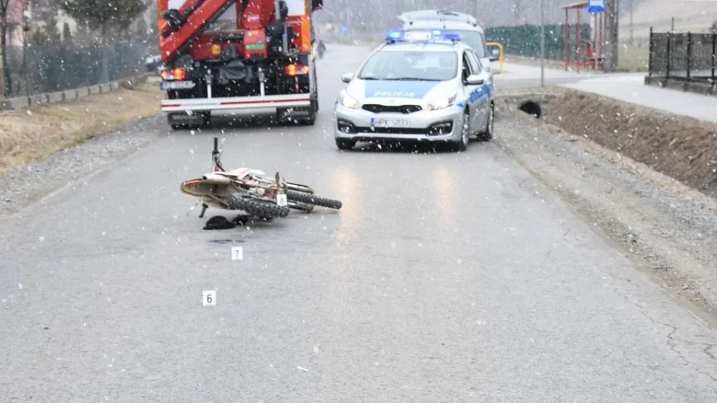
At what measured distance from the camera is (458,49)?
19.4 m

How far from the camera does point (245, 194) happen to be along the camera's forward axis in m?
11.0

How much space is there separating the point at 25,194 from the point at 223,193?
3.86 m

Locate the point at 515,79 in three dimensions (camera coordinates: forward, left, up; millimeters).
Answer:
(41438, -5498, 4273)

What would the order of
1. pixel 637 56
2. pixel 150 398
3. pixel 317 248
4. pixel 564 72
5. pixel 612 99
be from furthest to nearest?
pixel 637 56 → pixel 564 72 → pixel 612 99 → pixel 317 248 → pixel 150 398

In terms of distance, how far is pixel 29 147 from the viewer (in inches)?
845

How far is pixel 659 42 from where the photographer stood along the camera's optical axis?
1300 inches

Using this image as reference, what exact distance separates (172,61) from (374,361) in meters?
16.6

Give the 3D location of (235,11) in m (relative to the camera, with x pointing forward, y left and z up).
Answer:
(22.80, 2.37, 3.66)

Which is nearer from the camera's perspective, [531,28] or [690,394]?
[690,394]

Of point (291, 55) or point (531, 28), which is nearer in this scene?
point (291, 55)

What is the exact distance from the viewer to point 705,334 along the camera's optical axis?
7316 mm

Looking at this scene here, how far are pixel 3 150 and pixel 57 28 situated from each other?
3231 cm

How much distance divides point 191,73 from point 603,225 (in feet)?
41.1

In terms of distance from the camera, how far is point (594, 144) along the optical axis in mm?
21453

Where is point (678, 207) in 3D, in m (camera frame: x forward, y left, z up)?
(12.81, -3.47, -0.06)

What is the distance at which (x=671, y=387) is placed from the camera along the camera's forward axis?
20.3ft

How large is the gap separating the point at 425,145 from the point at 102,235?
904 cm

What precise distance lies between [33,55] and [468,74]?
16.0m

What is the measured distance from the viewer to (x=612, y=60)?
44.4 meters

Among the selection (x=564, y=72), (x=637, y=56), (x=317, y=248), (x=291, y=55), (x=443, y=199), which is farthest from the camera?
(x=637, y=56)

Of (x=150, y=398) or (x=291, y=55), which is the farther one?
(x=291, y=55)

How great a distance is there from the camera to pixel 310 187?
1361cm
